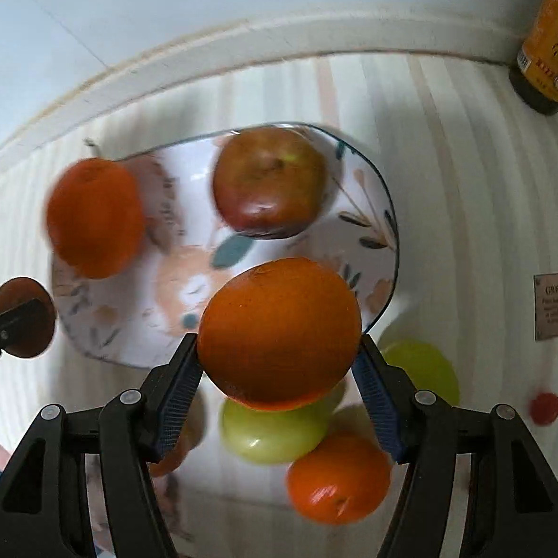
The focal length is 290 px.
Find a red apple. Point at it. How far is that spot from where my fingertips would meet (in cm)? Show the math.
Where the fingertips would meet: pixel (279, 344), depth ≈ 12.9 cm
Red apple: pixel (269, 176), depth ≈ 13.4 cm
Forward = object depth - fingertip depth = 13.4 - 12.9 = 0.5 cm
Right of the fingertips ≈ -0.5 cm
Down from the fingertips ≈ -7.8 cm
Distance = √(forward² + right² + down²) = √(0.5² + (-0.5)² + (-7.8)²) = 7.8 cm
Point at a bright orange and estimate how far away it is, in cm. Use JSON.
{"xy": [338, 484], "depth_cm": 12.3}
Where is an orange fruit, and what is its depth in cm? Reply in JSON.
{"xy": [95, 216], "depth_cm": 15.2}
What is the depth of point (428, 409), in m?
0.063
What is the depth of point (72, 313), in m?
0.203
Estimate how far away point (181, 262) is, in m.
0.200
